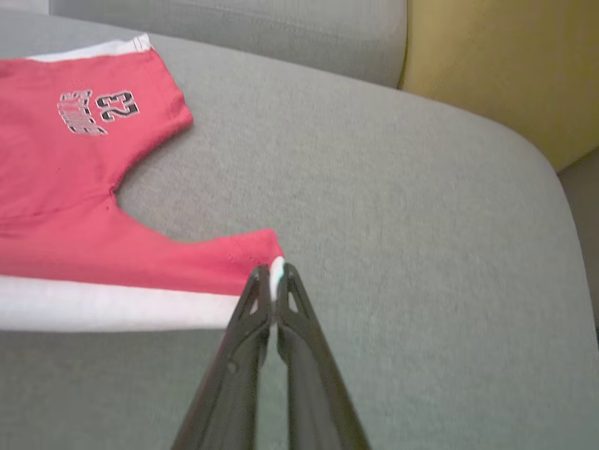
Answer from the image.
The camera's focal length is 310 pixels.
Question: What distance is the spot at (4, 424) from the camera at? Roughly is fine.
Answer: The spot at (4, 424) sits about 16 cm away.

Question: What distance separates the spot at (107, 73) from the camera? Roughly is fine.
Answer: I'd estimate 30 cm.

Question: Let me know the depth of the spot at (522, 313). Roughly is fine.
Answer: The camera is 28 cm from the spot at (522, 313).

